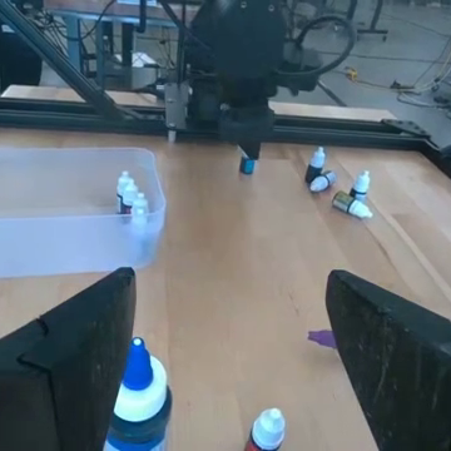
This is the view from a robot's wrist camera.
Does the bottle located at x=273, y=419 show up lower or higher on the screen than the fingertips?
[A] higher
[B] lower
[B] lower
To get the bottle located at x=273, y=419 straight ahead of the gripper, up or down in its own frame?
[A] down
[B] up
[A] down
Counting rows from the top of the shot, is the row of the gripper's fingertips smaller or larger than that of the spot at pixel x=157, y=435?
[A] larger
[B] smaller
[B] smaller
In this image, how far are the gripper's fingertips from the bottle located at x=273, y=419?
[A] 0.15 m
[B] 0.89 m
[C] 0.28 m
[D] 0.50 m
[A] 0.15 m
